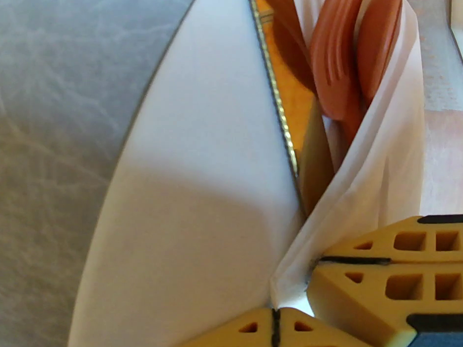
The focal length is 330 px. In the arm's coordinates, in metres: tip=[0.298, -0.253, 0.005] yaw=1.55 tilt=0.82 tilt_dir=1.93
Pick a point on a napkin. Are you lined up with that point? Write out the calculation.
Napkin: pixel (198, 223)
Where the gripper would land if it went straight down: (247, 303)
Offset right in the image ≈ -0.018 m
Offset up in the image ≈ 0.034 m
Image right, in the arm's axes = (cos(yaw), sin(yaw)) = (cos(1.55), sin(1.55)) = (0.021, 1.000)
Image up, in the arm's axes = (-sin(yaw), cos(yaw)) = (-1.000, 0.021)
Move = offset right × image right + offset up × image up = -0.018 × (0.021, 1.000) + 0.034 × (-1.000, 0.021) = (-0.034, -0.017) m
New position = tip + move = (0.298, -0.253) + (-0.034, -0.017) = (0.264, -0.270) m
Length of the move = √((-0.034)² + (-0.017)²) = 0.038 m
Lined up (within 0.02 m)? 0.038 ≥ 0.02, so no
